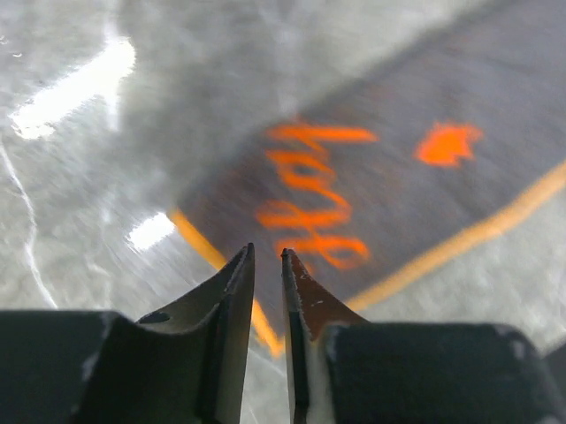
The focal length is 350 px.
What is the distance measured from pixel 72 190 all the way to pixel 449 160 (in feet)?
0.652

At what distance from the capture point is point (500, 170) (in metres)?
0.216

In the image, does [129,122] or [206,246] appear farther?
[206,246]

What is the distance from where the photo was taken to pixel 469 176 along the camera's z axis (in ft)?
0.690

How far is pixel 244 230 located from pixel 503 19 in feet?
0.559

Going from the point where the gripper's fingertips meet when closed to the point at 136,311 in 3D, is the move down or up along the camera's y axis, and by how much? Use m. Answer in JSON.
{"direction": "down", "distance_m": 0.035}

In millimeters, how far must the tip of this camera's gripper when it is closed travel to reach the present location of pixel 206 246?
46

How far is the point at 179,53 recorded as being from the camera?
0.465ft

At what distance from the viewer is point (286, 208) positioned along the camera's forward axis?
0.185 m

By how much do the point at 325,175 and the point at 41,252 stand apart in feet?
0.467

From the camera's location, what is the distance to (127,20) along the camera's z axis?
13.2cm

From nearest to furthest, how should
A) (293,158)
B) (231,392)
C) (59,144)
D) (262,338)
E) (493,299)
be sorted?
(231,392)
(59,144)
(293,158)
(262,338)
(493,299)

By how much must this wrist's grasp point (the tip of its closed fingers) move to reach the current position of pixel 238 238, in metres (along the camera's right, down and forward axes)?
(-0.017, -0.005, 0.035)

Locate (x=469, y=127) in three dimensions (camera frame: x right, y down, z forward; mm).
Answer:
(107, -49, 196)

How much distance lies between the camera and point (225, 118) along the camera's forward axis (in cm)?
15.8

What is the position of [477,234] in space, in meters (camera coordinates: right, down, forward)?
(0.133, 0.014, 0.234)

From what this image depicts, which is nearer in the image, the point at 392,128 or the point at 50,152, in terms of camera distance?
the point at 50,152

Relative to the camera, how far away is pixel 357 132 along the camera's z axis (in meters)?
0.179

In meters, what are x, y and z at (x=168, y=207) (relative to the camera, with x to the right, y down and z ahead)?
(-0.055, -0.003, 0.167)

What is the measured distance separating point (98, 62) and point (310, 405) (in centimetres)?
14.5

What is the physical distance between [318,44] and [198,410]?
0.489 ft

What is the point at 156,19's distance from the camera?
13.5 centimetres

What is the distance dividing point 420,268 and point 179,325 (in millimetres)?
200

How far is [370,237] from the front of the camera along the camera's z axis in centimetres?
20.9

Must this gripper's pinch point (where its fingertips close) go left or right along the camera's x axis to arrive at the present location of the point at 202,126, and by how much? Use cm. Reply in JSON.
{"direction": "left", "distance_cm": 3.0}

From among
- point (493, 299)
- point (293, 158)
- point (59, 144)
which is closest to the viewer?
point (59, 144)

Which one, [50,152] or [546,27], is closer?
[50,152]
